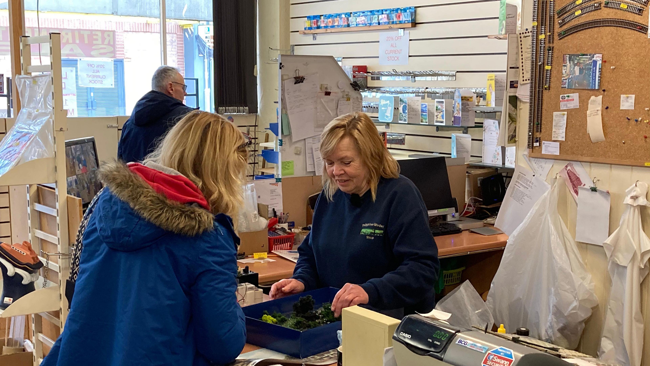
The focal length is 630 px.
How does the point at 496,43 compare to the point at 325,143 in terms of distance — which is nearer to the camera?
the point at 325,143

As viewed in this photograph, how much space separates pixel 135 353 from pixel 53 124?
1.55 metres

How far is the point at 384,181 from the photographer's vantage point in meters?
2.35

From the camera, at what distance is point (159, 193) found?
1605 mm

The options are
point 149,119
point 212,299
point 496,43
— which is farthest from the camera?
point 496,43

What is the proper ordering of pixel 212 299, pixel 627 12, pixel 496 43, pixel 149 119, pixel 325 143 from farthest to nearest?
pixel 496 43
pixel 149 119
pixel 627 12
pixel 325 143
pixel 212 299

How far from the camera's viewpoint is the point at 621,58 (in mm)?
3137

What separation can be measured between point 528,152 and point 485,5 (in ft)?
7.01

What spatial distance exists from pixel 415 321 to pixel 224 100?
684cm

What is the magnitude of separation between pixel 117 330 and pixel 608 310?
101 inches

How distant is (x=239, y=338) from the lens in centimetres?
167

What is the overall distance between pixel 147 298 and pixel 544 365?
3.25 ft

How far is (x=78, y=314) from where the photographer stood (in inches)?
64.7

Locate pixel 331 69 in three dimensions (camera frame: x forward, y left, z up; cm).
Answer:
(414, -5, 75)

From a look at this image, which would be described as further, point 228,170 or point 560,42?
point 560,42

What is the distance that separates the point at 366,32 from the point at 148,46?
2.70m

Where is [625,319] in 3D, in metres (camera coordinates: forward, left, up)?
(3.11, -1.49, -0.67)

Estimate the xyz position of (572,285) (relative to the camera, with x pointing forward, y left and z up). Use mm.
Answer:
(3270, -1290, -535)

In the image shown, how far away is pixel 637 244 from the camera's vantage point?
10.1 feet

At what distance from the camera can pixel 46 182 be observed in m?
2.78

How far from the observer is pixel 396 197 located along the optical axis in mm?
2283

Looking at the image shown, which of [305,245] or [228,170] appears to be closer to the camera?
[228,170]

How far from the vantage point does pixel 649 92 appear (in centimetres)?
303
